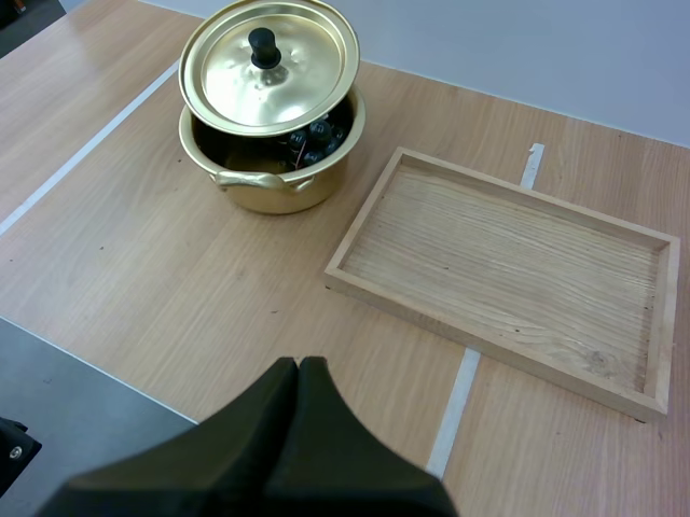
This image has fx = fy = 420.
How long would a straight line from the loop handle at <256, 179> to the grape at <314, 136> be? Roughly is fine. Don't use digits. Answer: Three inches
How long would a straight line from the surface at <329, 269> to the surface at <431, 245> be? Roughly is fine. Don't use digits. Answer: Four inches
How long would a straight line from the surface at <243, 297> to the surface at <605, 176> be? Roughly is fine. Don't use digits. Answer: Fifteen inches
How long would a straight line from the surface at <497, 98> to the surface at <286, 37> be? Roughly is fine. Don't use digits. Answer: Ten inches
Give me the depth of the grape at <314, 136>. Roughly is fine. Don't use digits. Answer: Fourteen inches
